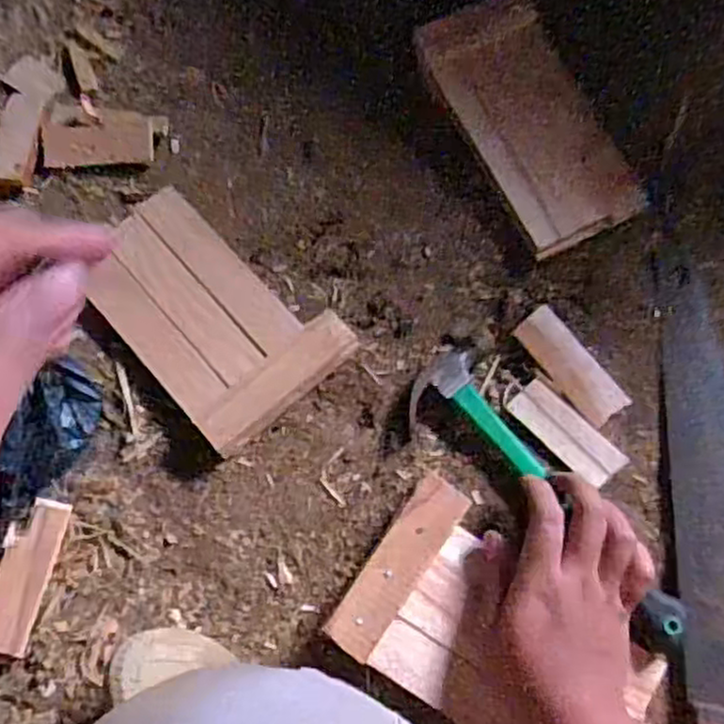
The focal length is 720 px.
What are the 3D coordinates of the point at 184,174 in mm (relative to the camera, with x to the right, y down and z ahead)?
(-154, -163, 634)

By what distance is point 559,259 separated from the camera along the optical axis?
596 millimetres

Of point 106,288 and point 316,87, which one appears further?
point 316,87

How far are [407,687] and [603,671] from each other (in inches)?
5.13

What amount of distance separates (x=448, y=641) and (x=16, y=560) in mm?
316

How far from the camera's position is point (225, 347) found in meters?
0.567

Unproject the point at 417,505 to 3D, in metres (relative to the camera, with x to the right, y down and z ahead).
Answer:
(0.040, 0.102, 0.511)

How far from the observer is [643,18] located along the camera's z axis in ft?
2.087

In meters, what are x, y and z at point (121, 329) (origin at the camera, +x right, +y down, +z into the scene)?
(-0.193, -0.026, 0.582)

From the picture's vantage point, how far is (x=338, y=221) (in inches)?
24.46

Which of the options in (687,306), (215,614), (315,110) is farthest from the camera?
(315,110)

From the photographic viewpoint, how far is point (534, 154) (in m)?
0.612

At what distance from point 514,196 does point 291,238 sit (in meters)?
0.191

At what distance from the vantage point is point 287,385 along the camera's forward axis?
548 mm

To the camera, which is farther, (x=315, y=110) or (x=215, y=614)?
(x=315, y=110)

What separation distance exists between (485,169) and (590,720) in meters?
0.426

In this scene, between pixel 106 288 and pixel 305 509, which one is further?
pixel 106 288

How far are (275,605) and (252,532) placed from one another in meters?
0.056

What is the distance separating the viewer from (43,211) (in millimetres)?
628

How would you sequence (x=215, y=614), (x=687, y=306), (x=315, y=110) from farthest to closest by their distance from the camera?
(x=315, y=110)
(x=687, y=306)
(x=215, y=614)

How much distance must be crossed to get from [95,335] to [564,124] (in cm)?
43.1

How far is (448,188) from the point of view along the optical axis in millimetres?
620

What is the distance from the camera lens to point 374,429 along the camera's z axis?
1.843ft
